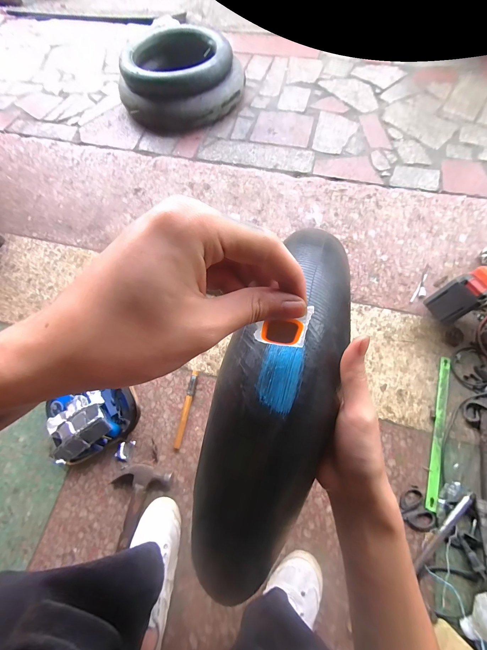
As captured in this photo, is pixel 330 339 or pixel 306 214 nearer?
pixel 330 339

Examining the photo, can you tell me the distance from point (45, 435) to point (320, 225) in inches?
36.36

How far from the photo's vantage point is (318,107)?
104.3 centimetres

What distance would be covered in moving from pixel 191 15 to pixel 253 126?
4.086 ft

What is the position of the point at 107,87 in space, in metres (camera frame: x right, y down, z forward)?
(-0.589, -1.028, 1.145)

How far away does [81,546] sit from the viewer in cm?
55.5

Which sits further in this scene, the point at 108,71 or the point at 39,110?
the point at 108,71

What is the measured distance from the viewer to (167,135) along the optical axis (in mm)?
1016

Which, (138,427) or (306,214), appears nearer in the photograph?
(138,427)

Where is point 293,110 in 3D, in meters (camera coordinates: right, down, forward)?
(0.193, -0.837, 1.033)

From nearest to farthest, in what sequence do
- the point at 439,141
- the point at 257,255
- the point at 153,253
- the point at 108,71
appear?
the point at 153,253 → the point at 257,255 → the point at 439,141 → the point at 108,71

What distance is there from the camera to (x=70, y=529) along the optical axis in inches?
22.28

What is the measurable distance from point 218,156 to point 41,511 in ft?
3.710

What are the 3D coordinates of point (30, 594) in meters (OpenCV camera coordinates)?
(-0.166, 0.210, 0.206)

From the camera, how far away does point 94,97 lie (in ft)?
3.659

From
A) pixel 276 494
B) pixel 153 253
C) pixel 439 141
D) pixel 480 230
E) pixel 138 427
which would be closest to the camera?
pixel 153 253

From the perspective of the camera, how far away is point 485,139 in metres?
0.933

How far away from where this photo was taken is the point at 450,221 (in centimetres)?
79.1

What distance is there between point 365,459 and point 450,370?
0.612 metres

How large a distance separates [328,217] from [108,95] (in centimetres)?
110.1

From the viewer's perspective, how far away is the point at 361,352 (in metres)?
0.187

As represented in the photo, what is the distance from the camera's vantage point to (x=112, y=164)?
0.942 metres

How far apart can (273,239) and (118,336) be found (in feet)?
0.261
